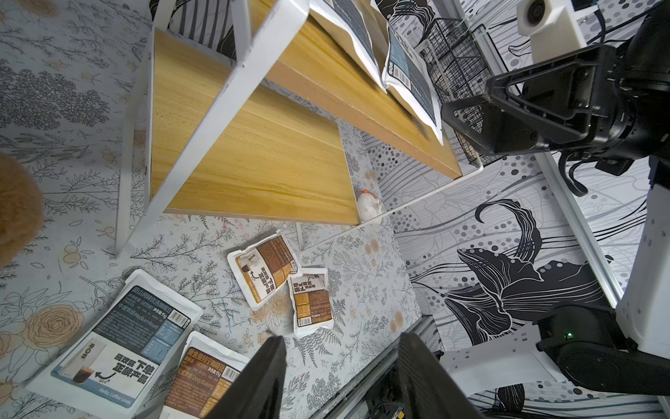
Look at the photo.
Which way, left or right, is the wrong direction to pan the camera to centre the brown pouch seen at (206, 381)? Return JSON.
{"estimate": "right"}
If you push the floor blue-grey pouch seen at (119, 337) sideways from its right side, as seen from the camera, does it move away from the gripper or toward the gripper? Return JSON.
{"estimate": "away from the gripper"}
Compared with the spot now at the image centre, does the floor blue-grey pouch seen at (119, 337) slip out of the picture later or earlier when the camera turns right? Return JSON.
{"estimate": "earlier"}
